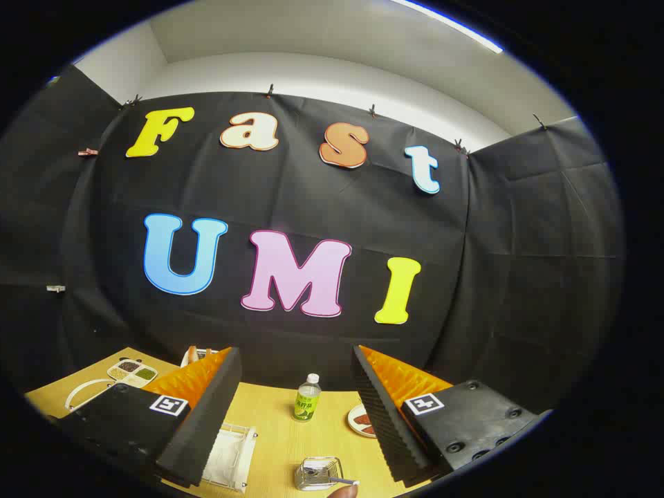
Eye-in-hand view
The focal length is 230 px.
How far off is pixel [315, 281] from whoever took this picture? 0.772m
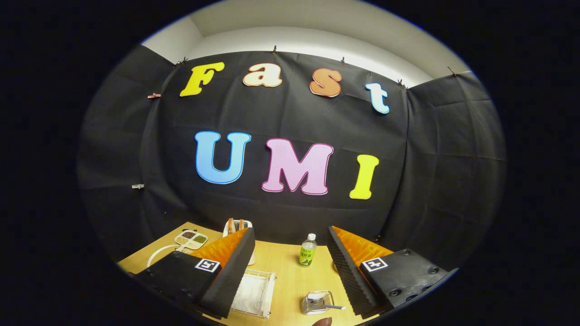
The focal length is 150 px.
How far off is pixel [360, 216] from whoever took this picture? 0.837m
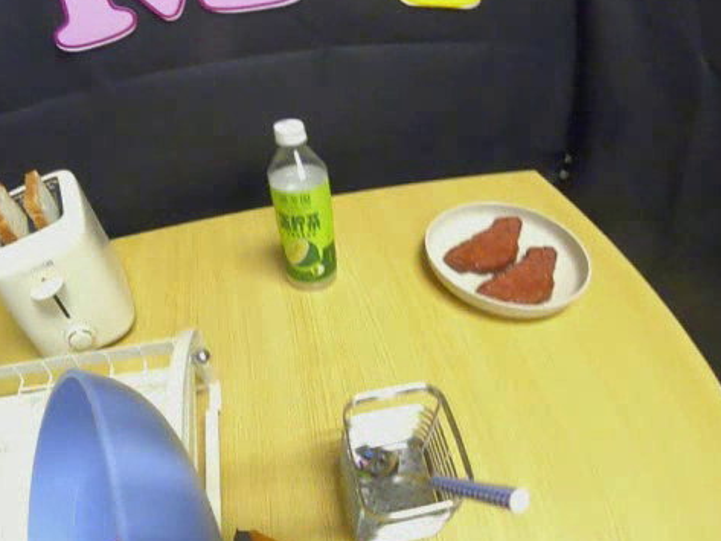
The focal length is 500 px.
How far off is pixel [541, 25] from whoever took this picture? 0.782m
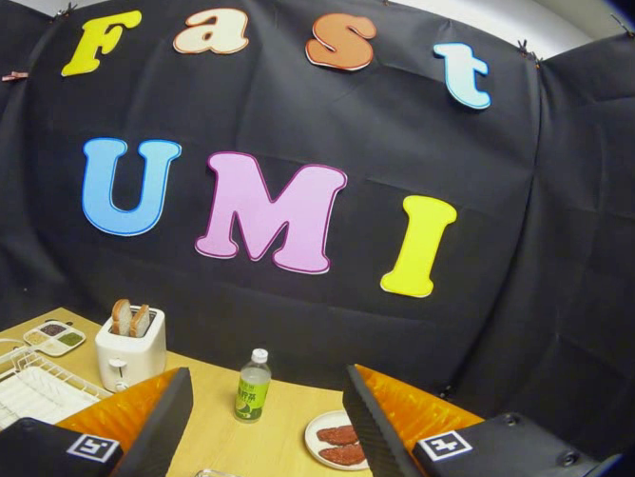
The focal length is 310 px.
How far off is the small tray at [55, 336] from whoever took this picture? 0.586m
